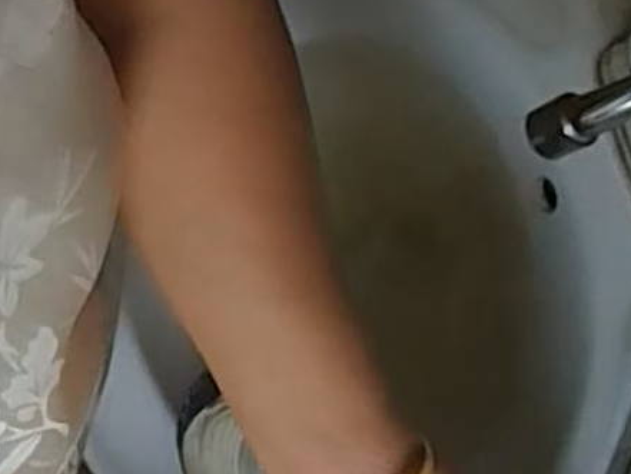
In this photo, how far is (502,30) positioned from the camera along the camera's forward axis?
59.5cm

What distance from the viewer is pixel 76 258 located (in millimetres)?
232

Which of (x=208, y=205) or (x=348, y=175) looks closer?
(x=208, y=205)

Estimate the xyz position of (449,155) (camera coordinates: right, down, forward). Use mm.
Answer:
(84, -52, 621)

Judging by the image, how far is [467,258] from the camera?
24.48 inches

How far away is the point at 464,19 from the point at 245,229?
31.3 cm

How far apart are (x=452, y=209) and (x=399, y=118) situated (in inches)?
2.65

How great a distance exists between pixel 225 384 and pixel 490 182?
29.7cm

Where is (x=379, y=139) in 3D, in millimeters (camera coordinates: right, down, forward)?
(41, -64, 634)

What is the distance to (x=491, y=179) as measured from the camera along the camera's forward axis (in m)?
0.615

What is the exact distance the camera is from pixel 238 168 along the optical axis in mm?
328

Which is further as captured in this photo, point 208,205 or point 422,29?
point 422,29

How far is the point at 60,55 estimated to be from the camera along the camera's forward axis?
20.3cm

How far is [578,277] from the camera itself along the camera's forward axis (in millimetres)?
593

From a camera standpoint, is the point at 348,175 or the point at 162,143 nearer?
the point at 162,143

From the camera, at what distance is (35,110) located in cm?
19.9

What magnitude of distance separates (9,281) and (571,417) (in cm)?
43.1

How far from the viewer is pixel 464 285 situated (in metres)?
0.621

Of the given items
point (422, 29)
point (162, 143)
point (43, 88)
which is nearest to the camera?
point (43, 88)

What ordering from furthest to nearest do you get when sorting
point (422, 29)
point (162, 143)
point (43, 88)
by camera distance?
point (422, 29) → point (162, 143) → point (43, 88)

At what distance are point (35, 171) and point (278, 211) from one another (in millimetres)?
144

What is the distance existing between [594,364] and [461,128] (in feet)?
0.531

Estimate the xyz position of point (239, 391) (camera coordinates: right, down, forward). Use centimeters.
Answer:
(-2.9, 5.9, 37.1)
